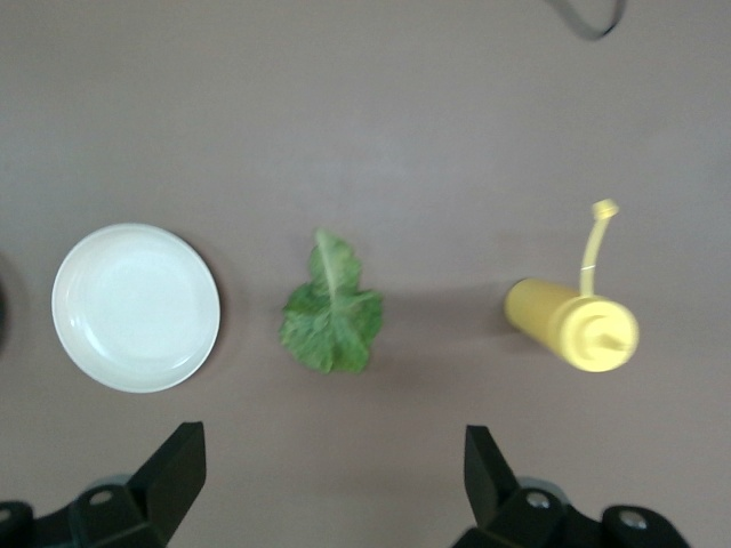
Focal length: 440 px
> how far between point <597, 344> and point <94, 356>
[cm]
Somewhere around 54.7 cm.
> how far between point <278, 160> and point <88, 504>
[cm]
Somewhere around 45.7 cm.
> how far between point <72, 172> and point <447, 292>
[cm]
Somewhere around 46.9 cm.
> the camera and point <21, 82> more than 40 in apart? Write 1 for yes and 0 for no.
0
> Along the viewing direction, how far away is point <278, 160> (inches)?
I'd say 20.3 in.
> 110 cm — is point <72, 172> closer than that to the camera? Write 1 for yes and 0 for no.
1
